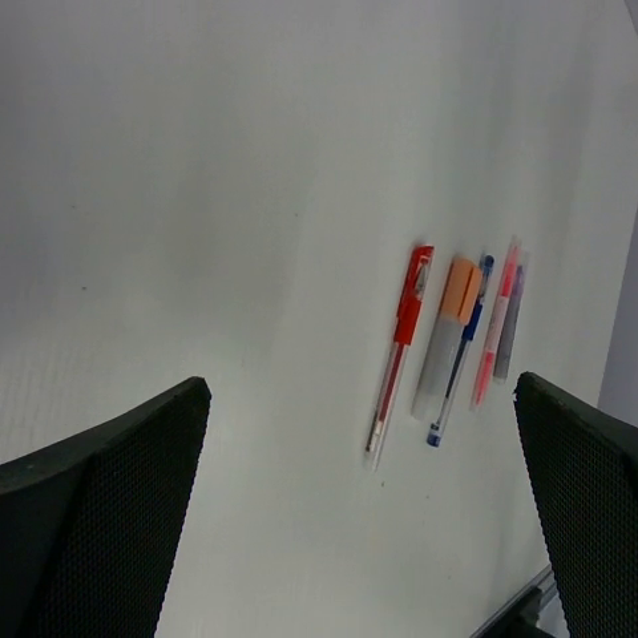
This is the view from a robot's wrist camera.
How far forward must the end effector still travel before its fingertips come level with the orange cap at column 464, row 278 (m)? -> Close to 0.177 m.
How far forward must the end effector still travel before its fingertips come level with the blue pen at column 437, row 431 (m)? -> Close to 0.105 m.
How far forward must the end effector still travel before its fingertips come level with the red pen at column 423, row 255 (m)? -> Close to 0.165 m.
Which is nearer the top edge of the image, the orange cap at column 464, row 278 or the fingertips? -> The orange cap at column 464, row 278 is closer to the top edge than the fingertips.
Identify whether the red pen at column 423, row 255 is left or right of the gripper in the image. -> From what I can see, right.
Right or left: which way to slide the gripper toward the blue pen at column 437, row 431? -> Right.
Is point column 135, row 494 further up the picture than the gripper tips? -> No.
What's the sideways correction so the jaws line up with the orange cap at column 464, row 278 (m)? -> My estimate is 0.073 m right.
